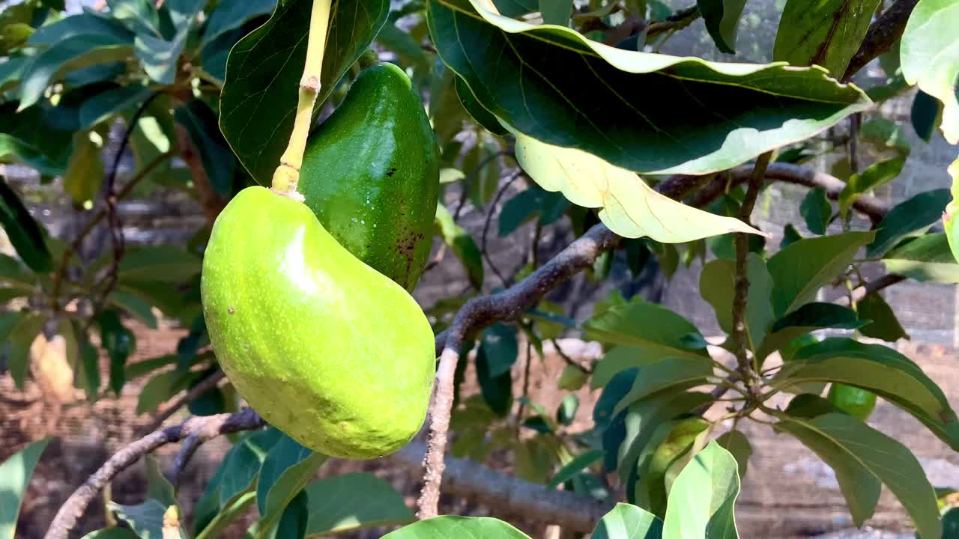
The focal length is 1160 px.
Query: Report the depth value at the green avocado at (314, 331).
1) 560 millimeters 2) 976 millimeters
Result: 1)
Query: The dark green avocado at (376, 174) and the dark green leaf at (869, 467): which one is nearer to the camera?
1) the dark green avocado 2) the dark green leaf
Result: 1)
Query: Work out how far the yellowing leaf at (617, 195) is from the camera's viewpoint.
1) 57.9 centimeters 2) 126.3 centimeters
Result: 1)
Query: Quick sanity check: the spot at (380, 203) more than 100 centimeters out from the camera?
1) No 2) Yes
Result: 1)
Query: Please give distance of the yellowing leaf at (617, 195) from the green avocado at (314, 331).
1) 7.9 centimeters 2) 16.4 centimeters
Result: 2)
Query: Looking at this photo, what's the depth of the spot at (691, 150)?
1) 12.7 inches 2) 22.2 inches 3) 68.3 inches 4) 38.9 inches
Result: 2)
